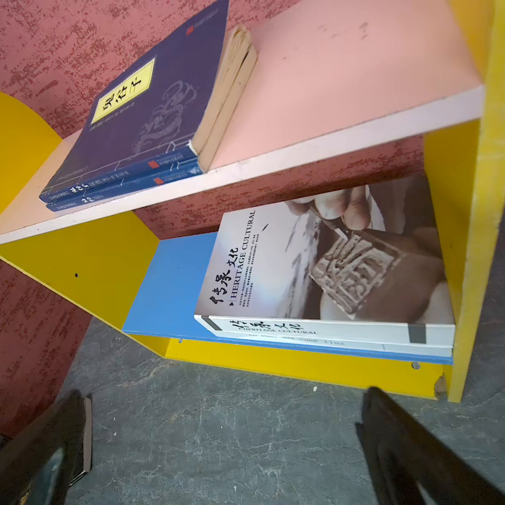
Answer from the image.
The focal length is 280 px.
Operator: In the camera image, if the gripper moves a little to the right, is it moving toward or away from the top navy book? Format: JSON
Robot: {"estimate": "away from"}
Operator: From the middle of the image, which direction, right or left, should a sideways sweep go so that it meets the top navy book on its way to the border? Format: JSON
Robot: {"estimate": "left"}
